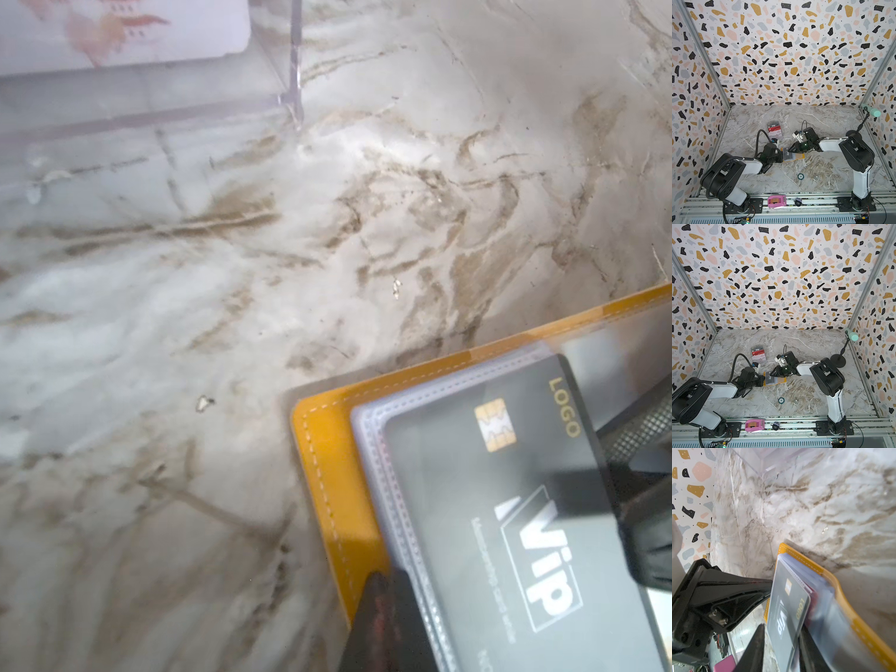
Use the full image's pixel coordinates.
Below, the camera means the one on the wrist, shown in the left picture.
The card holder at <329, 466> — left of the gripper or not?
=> yep
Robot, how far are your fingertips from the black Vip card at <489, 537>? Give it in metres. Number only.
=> 0.029
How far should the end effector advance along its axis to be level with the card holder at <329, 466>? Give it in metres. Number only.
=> 0.017
